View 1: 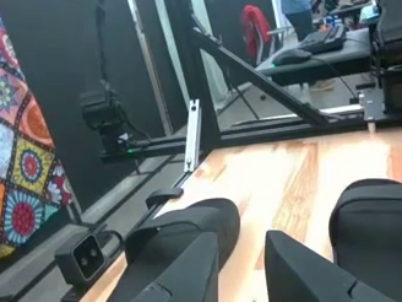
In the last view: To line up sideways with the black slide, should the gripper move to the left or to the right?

Right

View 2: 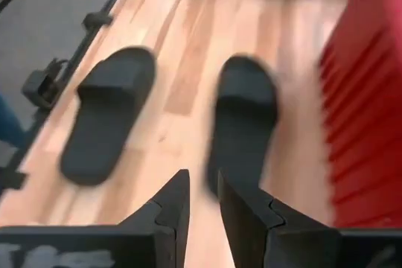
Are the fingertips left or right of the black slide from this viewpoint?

Right

